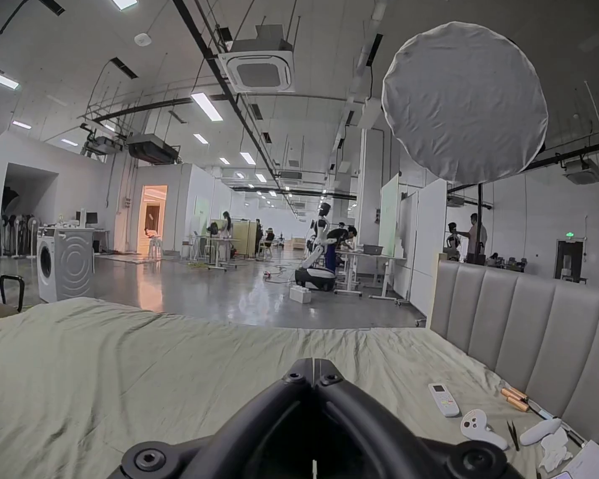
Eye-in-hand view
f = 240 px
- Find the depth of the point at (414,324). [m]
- 2.42 m
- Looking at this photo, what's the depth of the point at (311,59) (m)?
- 4.42 m
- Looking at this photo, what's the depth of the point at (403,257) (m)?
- 3.57 m
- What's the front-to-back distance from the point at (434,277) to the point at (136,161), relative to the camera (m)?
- 5.54 m
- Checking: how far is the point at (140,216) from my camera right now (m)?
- 6.48 m
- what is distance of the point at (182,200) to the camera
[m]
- 6.61 m
